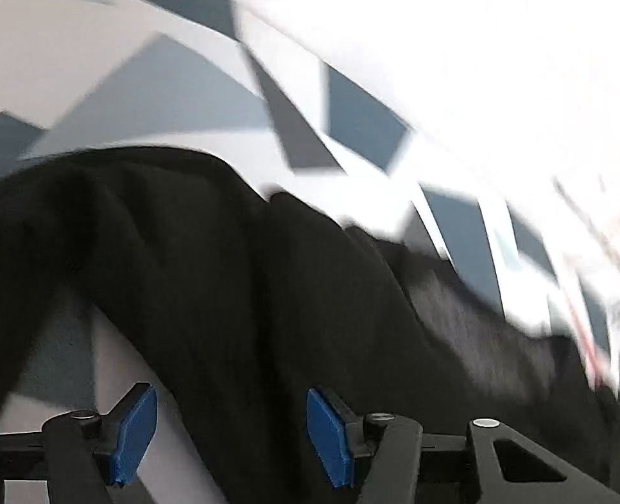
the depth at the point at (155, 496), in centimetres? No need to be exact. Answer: about 15 cm
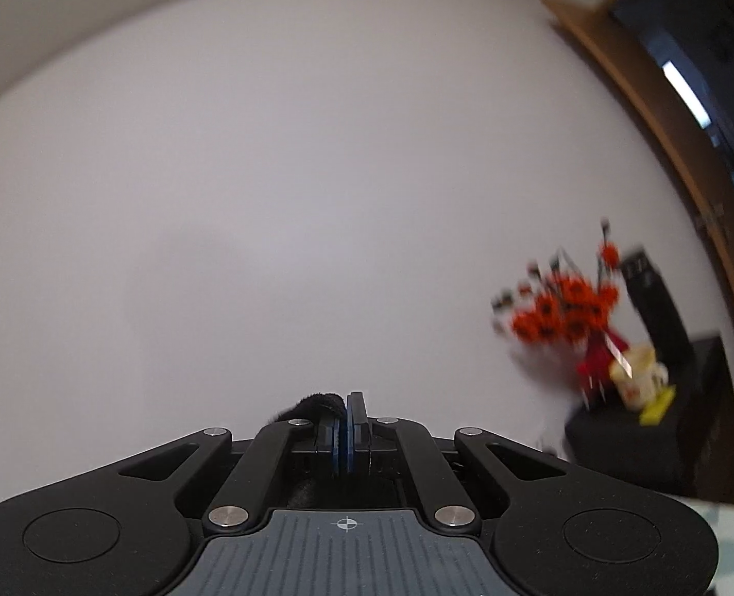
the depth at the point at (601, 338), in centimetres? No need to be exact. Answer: about 69 cm
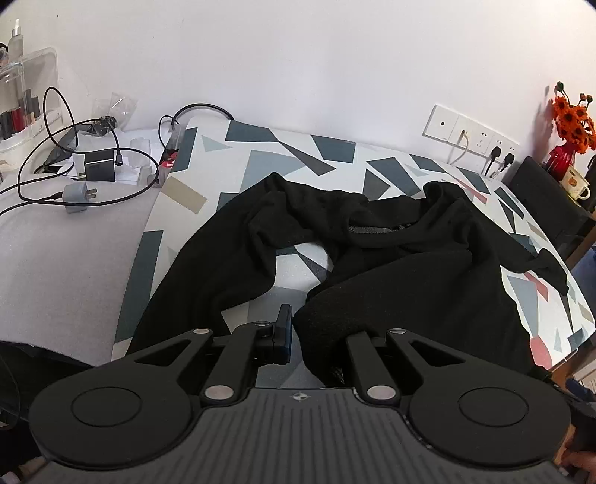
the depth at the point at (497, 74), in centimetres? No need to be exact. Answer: about 50 cm
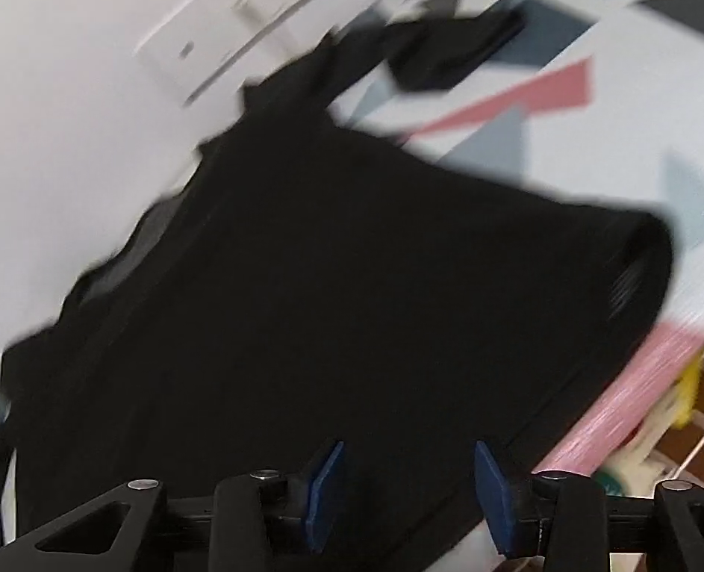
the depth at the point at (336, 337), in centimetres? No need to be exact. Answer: about 27 cm
